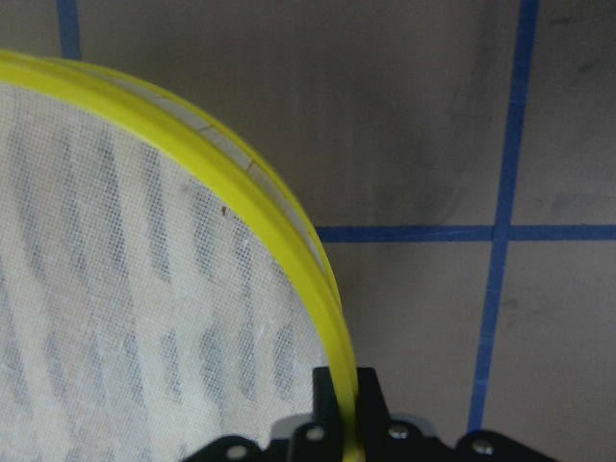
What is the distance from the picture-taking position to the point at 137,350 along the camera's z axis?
16.5 cm

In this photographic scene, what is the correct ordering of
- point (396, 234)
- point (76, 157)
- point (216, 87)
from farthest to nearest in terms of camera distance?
point (396, 234) → point (216, 87) → point (76, 157)

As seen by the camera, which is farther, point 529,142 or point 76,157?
point 529,142

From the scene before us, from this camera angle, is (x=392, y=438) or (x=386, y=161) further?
(x=386, y=161)

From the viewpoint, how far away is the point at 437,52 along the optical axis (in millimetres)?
241

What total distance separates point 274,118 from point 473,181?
0.392 ft

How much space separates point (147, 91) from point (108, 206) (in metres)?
0.045

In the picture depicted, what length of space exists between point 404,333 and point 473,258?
0.208ft

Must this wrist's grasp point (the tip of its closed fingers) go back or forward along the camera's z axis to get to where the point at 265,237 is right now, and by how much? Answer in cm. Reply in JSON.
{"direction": "back", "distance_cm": 4.3}

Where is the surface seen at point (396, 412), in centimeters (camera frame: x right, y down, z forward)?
(5.8, 12.1, 30.0)

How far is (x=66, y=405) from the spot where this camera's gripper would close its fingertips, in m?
0.107

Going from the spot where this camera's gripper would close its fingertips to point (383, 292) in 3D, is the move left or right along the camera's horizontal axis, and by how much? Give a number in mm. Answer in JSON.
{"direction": "right", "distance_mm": 33}

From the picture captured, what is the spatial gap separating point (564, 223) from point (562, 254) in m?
0.020

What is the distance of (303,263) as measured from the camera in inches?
4.74

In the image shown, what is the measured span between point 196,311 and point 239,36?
151mm

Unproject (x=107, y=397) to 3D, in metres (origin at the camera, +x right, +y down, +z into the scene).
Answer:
(-0.077, 0.063, 0.171)

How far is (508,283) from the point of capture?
27.9 centimetres

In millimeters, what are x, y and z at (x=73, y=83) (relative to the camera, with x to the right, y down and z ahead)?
(-56, -35, 107)

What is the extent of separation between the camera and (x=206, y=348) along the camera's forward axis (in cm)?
16.3

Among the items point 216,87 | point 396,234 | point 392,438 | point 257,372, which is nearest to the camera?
point 392,438

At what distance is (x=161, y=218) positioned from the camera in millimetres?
147

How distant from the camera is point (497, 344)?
29.0 cm

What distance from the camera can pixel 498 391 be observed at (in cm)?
29.9

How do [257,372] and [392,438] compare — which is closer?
[392,438]

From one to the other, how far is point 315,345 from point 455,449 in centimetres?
5.7

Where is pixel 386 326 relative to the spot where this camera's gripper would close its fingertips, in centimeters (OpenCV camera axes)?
(3.6, 0.3, 12.2)

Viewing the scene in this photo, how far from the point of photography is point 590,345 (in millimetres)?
294
